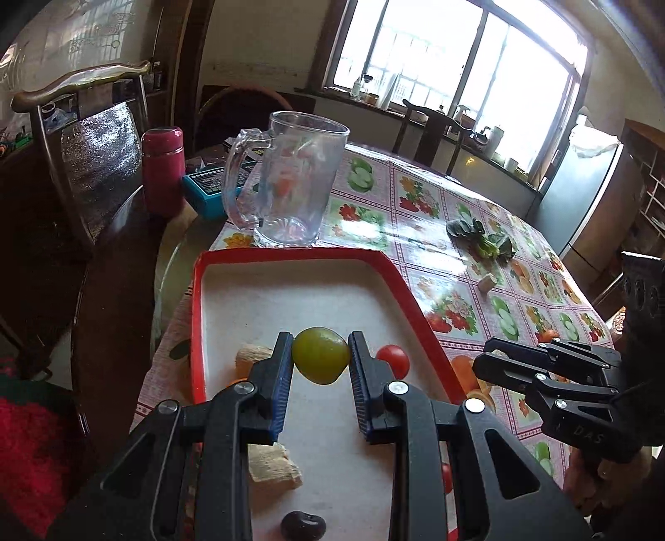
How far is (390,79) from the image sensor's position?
4.198ft

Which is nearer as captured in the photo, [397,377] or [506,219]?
[397,377]

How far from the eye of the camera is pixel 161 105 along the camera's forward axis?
3.130 feet

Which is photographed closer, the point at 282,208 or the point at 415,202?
the point at 282,208

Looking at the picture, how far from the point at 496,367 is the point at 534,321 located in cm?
34.3

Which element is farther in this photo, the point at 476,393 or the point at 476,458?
the point at 476,393

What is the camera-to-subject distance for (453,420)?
0.06 meters

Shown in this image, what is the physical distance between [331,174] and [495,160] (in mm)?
1822

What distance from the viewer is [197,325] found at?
0.589 ft

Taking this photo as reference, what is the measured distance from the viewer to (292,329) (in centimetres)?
22.4

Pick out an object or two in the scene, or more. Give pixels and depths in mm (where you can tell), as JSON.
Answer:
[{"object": "red-rimmed tray", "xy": [290, 255], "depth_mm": 263}, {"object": "green round fruit", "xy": [321, 354], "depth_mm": 108}, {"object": "teal box", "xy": [212, 189], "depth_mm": 297}, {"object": "pink flask", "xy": [162, 170], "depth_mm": 287}, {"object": "dark plum", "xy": [301, 525]}, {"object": "clear glass mug", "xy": [290, 183]}]

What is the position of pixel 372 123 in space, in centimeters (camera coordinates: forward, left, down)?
(136.1, -32.3, -92.1)

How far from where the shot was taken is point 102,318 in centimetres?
20.0

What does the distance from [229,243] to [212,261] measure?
0.197ft

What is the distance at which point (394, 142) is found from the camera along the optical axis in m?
1.39

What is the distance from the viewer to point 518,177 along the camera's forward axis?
1343 mm

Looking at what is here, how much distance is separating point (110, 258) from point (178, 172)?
15.5 centimetres

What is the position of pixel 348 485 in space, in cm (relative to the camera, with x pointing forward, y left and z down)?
(13.6, -2.0, 15.2)
